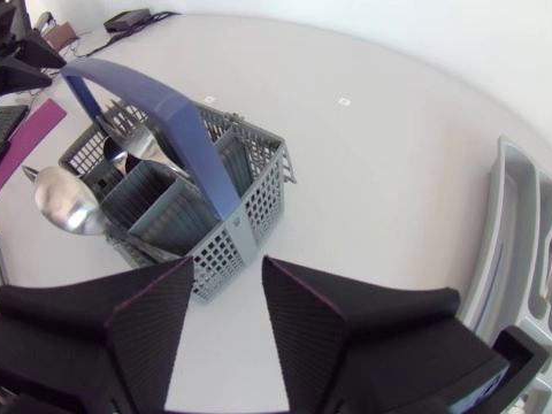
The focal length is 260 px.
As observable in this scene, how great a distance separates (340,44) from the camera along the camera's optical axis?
50.5 centimetres

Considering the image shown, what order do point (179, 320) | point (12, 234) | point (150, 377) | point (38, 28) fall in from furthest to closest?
point (38, 28) > point (12, 234) > point (179, 320) > point (150, 377)

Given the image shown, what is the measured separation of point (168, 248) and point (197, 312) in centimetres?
8.5

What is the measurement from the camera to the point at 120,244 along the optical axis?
16.8 centimetres

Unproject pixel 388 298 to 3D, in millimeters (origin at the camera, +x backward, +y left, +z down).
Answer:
(-54, -27, 21)

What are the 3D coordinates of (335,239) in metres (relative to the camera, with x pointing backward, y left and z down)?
(-0.288, -0.067, 0.037)

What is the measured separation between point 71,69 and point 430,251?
1.323 ft

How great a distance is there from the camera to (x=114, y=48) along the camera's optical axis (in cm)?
66.0

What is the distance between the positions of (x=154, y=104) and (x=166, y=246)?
0.146 m

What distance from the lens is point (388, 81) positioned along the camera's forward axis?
42.8cm

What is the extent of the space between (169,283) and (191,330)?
21.3 centimetres

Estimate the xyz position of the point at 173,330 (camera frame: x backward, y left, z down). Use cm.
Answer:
(-7.4, 3.2, 4.1)

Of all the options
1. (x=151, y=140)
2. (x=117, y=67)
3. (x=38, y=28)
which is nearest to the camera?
(x=117, y=67)

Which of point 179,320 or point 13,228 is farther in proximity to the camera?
point 13,228

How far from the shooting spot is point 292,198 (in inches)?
12.48

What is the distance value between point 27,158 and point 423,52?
3.259 ft

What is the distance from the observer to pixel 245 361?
22.8 cm

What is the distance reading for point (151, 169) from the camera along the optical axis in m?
0.228

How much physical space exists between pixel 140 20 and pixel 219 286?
104.5 cm

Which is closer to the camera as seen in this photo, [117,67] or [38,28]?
[117,67]

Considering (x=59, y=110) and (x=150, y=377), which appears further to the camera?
(x=59, y=110)

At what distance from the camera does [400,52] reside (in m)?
0.486

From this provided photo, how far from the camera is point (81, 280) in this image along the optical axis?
0.893 feet
